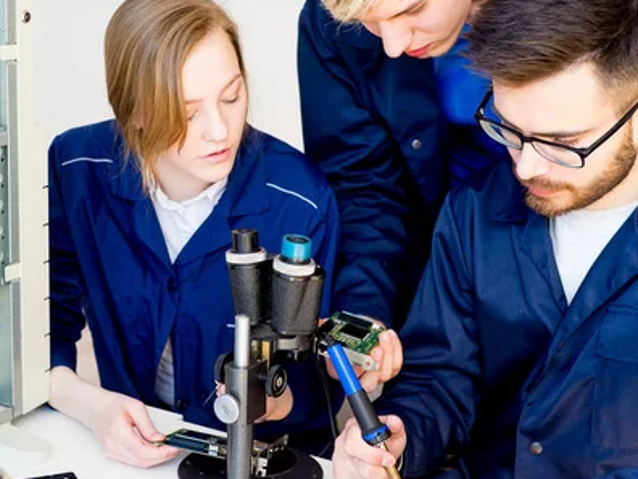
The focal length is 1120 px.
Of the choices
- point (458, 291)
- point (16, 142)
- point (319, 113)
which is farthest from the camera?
point (319, 113)

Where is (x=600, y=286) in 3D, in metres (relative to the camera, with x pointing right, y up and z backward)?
(0.40, -0.07, -1.61)

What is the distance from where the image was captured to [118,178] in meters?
1.99

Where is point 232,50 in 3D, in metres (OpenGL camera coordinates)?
(-0.15, 0.32, -1.91)

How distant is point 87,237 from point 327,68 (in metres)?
0.55

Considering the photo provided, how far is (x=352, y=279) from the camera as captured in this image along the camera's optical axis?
2.03m

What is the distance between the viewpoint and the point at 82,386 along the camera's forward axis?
1654 millimetres

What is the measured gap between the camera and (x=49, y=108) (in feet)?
12.7

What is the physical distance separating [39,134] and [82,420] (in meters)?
0.41

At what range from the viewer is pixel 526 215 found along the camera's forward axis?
1.73 metres

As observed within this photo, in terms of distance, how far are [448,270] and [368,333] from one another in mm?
339

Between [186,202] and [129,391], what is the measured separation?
0.36 m

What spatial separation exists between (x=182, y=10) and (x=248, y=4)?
1.79 meters

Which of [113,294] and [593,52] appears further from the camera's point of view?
[113,294]

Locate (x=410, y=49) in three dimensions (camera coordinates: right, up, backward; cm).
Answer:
(15, 31, -180)

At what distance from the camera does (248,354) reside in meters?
1.39

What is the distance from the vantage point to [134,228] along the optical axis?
6.49ft

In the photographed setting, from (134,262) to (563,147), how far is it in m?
0.82

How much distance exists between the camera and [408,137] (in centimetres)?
213

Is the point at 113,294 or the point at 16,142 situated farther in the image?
the point at 113,294

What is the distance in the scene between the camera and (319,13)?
210cm

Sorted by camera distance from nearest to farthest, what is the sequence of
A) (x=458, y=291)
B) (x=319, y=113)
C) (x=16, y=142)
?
1. (x=16, y=142)
2. (x=458, y=291)
3. (x=319, y=113)
